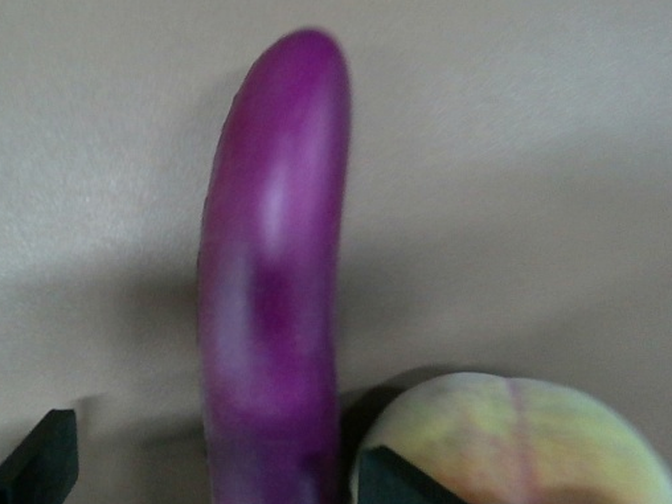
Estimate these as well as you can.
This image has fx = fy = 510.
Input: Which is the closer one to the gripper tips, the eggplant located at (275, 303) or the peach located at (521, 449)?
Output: The eggplant is the closer one.
